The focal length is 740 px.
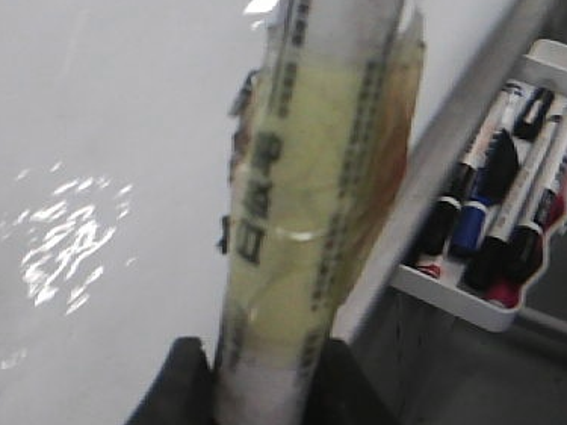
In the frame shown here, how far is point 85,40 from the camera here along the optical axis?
21.7 centimetres

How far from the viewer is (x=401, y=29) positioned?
0.076 m

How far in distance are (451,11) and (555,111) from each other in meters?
0.250

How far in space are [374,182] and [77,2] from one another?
0.524 feet

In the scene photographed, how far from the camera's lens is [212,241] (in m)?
0.232

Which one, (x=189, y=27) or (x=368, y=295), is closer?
(x=189, y=27)

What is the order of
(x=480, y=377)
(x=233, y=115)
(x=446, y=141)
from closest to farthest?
(x=233, y=115)
(x=446, y=141)
(x=480, y=377)

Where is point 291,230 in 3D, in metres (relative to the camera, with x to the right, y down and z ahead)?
(0.001, 0.002, 0.082)

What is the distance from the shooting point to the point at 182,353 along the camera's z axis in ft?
0.347

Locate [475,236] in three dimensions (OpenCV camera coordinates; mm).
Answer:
(120, 15, 473)

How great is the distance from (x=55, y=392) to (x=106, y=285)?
0.031 m

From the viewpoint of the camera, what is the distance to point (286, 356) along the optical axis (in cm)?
9.3

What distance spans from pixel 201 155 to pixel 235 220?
0.152 m

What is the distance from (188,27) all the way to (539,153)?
0.340 metres

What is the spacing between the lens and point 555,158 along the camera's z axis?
0.496 m

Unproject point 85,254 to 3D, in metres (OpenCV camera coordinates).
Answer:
(-0.055, 0.012, 0.207)

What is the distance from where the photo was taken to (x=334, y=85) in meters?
0.074

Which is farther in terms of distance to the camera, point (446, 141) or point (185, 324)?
point (446, 141)

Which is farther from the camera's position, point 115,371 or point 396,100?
point 115,371

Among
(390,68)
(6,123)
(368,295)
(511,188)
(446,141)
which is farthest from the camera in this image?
(511,188)

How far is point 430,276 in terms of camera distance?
45.7 cm

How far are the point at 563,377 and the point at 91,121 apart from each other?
0.913 metres

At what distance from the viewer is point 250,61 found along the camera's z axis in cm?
25.1
